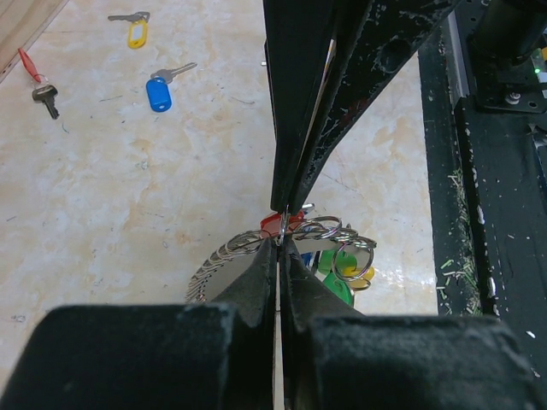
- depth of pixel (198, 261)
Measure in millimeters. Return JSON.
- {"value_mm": 268}
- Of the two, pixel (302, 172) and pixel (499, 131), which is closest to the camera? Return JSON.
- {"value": "pixel (302, 172)"}
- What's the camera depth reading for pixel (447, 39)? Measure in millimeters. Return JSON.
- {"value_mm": 418}
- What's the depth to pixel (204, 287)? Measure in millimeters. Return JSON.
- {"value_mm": 173}
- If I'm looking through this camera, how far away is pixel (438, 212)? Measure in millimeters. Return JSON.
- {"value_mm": 307}
